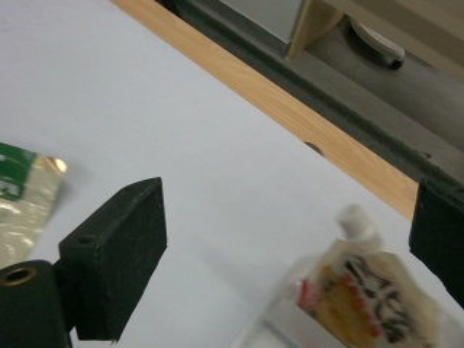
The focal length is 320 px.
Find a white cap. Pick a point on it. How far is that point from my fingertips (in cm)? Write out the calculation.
Where the fingertips would meet: at (285, 197), depth ≈ 11.2 cm
White cap: at (360, 231), depth ≈ 18.1 cm
Ahead = object depth - fingertip depth = 18.1 - 11.2 = 6.9 cm
Right of the fingertips ≈ 4.9 cm
Down from the fingertips ≈ 2.4 cm
Total distance = sqrt(ahead^2 + right^2 + down^2) = sqrt(6.9^2 + 4.9^2 + 2.4^2) = 8.8 cm
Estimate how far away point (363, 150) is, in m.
0.476
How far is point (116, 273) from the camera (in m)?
0.070
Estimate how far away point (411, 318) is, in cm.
18.0
